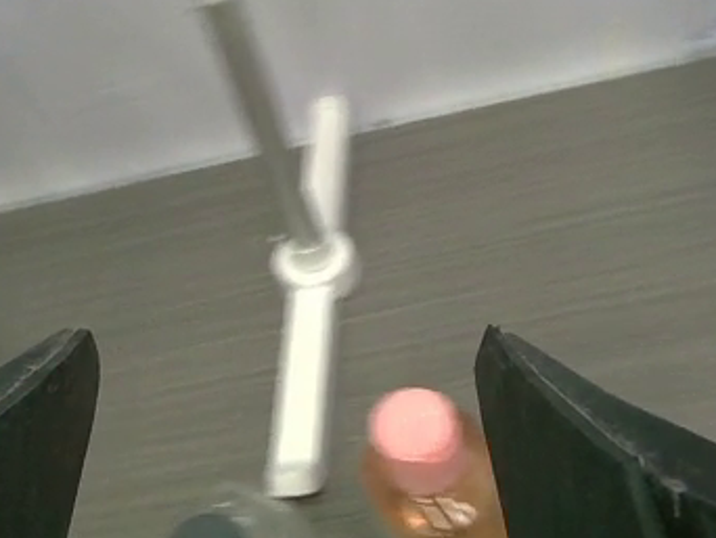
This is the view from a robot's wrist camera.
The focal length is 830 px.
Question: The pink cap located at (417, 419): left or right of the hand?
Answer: I'm going with right.

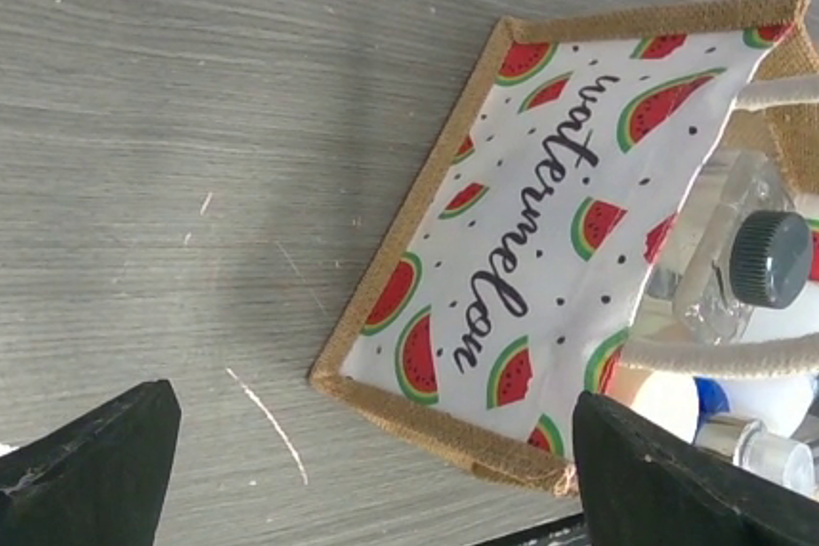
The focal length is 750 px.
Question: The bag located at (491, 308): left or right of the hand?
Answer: I'm going with right.

